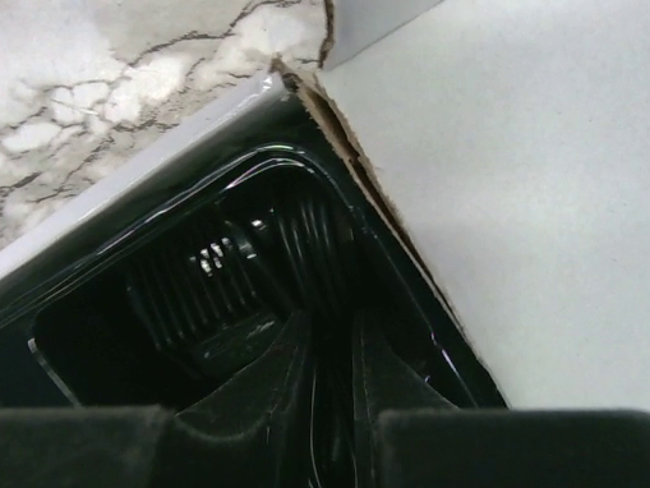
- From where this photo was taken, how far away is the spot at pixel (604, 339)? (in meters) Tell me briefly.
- The camera is 0.158 m from the spot at pixel (604, 339).
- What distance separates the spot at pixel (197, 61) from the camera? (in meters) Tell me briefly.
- Maybe 0.165 m.
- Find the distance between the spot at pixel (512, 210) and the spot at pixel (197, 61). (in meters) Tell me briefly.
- Estimated: 0.111 m.
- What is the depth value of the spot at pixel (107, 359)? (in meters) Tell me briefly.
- 0.149 m from the camera.
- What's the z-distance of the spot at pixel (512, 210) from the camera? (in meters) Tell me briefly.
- It's about 0.154 m away.
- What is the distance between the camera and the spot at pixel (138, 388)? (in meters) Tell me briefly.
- Estimated at 0.150 m.
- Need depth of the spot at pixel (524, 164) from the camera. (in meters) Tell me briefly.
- 0.150 m from the camera.
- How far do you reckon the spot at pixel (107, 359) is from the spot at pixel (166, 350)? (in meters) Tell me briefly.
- About 0.016 m, straight-line.
